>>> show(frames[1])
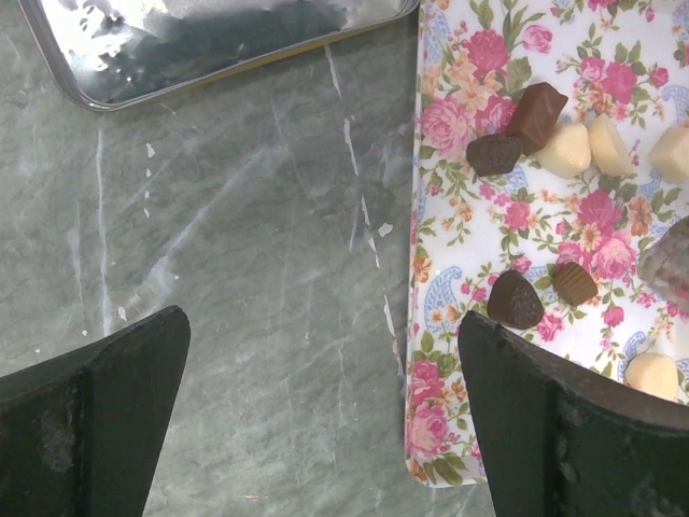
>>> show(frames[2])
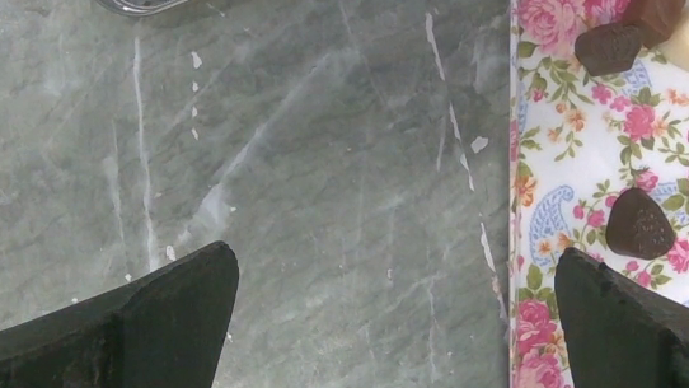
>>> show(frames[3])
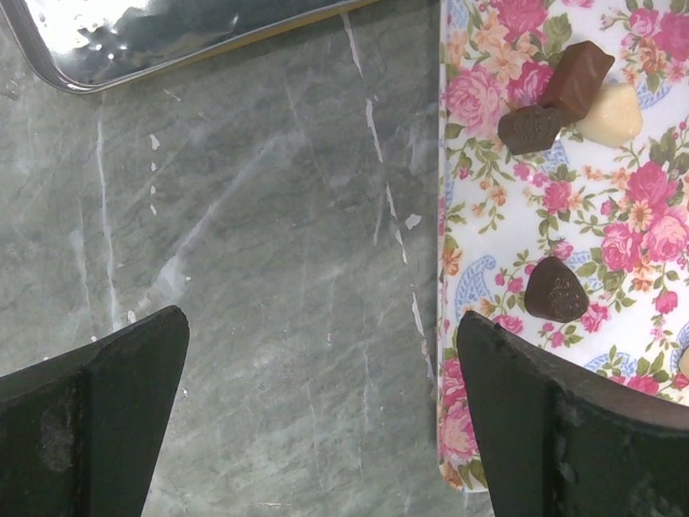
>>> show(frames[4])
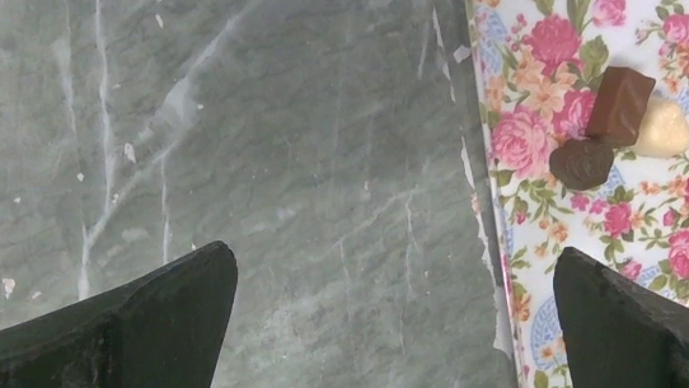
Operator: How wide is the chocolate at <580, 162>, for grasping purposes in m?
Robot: Looks like 0.029 m.
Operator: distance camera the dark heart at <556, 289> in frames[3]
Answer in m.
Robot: Looks like 0.242 m.
